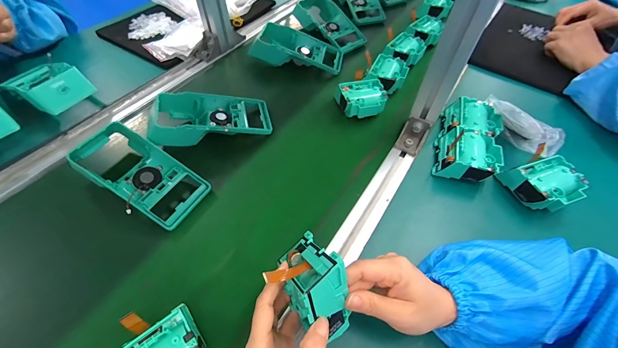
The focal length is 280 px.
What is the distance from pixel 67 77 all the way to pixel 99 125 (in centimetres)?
8.7

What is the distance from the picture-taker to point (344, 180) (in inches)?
16.14

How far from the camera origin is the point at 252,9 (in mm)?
691

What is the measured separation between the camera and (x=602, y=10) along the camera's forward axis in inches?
23.40

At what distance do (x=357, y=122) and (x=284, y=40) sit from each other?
263mm

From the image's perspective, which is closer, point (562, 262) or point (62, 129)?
point (562, 262)

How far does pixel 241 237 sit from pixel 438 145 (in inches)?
12.72

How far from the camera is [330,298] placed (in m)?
0.225

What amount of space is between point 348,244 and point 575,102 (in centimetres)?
51.3

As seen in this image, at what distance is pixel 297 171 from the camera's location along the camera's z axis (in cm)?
42.4

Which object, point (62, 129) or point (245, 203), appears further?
point (62, 129)

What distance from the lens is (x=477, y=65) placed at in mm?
572

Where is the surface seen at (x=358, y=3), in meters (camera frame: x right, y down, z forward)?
(0.130, -0.445, 0.725)

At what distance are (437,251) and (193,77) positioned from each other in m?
0.529

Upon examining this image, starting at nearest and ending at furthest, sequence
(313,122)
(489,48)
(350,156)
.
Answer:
(350,156)
(313,122)
(489,48)

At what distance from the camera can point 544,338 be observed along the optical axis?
249 millimetres

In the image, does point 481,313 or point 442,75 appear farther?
point 442,75

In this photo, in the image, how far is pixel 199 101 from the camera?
0.458 m

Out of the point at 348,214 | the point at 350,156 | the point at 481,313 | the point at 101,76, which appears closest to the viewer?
the point at 481,313

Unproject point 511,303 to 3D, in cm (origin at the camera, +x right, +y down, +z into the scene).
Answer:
(17.5, 11.2, 24.2)

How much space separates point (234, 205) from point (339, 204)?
14.9 cm

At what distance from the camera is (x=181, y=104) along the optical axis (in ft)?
1.507

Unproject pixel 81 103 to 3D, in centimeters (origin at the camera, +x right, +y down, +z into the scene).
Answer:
(-39.8, -12.3, 48.8)
